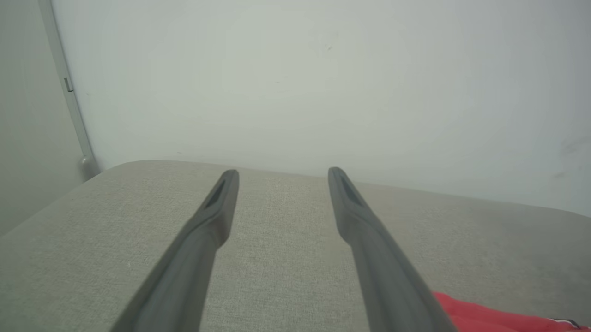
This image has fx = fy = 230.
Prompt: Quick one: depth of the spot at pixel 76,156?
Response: 653 millimetres.

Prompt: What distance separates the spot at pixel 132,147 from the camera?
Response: Around 680 millimetres.

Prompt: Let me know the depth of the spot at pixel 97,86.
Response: The camera is 608 millimetres from the spot at pixel 97,86.

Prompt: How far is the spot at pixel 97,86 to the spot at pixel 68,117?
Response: approx 124 millimetres

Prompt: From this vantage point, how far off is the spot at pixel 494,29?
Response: 500 millimetres, roughly.

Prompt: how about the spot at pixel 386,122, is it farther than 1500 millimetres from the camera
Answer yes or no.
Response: No

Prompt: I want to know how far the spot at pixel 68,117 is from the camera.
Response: About 612 millimetres.

